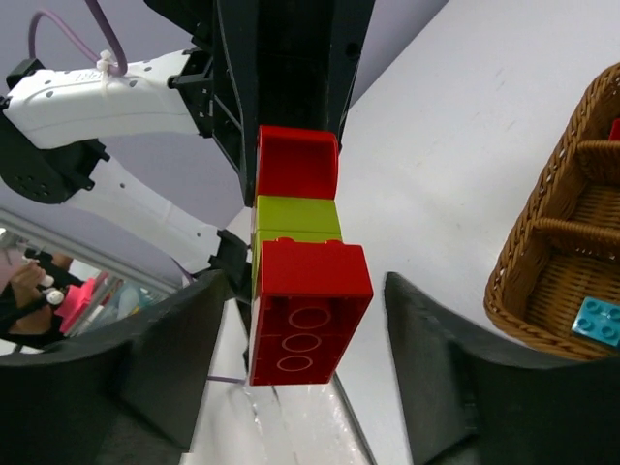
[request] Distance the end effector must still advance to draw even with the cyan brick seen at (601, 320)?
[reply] 56 millimeters.
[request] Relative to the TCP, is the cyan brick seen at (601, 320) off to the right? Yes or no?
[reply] Yes.
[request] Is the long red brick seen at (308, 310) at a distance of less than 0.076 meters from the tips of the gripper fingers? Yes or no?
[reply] Yes.
